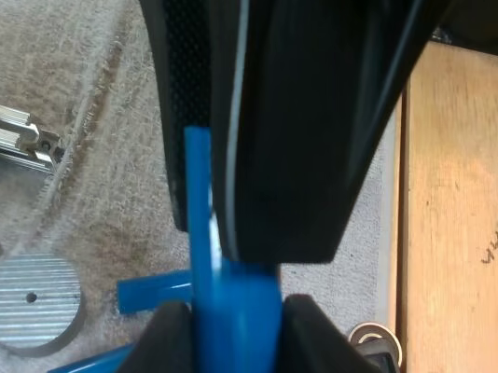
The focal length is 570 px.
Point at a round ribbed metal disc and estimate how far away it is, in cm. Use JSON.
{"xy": [30, 298], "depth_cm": 27.3}
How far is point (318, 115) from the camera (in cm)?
8.0
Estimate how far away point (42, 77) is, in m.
0.365
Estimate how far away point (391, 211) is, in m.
0.345
